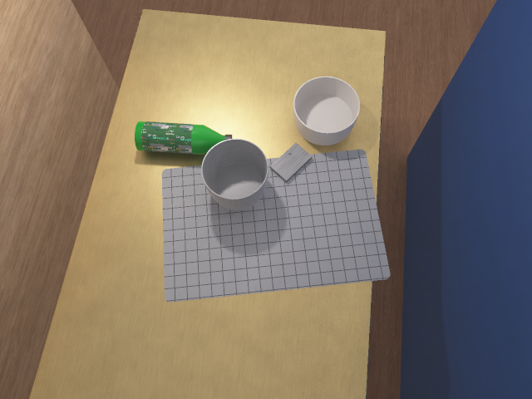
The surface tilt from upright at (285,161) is 90 degrees.
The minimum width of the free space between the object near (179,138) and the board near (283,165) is 4 inches.
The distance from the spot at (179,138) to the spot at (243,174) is 6 inches.
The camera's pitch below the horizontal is 69 degrees.
